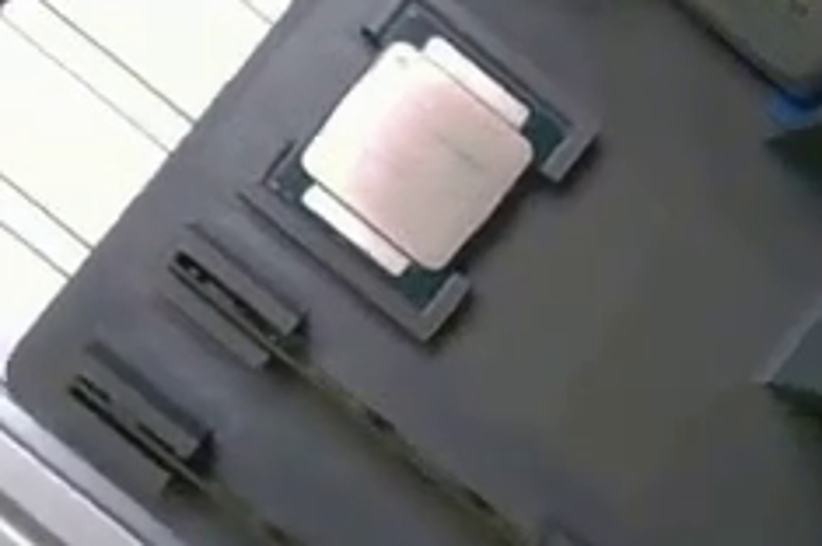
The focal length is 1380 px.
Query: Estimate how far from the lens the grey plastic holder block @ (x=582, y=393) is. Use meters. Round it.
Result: Maybe 0.33m.
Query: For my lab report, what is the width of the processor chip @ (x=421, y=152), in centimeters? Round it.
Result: It's about 4cm across.
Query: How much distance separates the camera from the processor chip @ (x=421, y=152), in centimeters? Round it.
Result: Close to 31cm.
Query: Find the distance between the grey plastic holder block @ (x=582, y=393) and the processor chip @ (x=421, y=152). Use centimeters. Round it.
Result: About 7cm apart.
